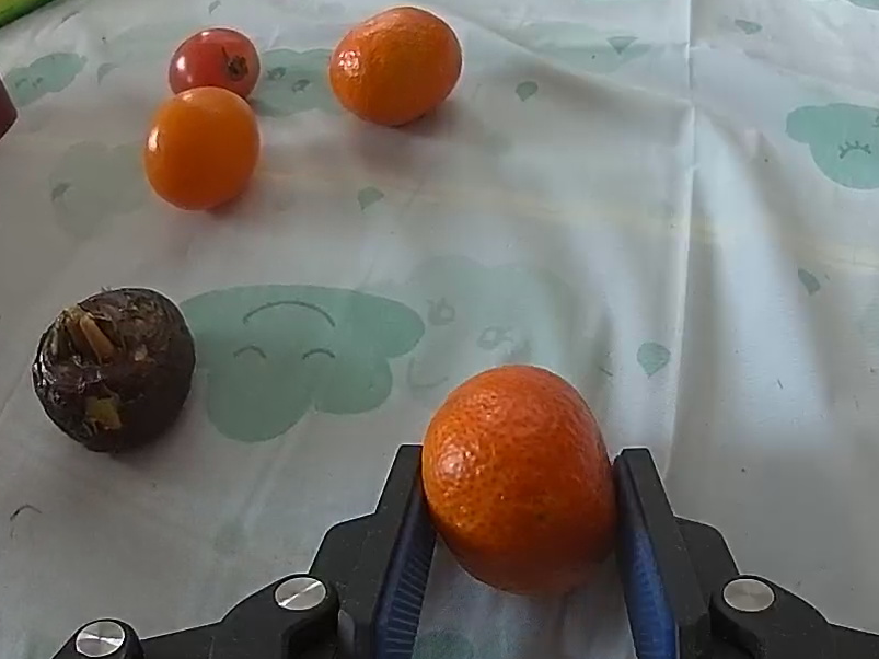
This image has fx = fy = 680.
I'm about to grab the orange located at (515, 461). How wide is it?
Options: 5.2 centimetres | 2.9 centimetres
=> 2.9 centimetres
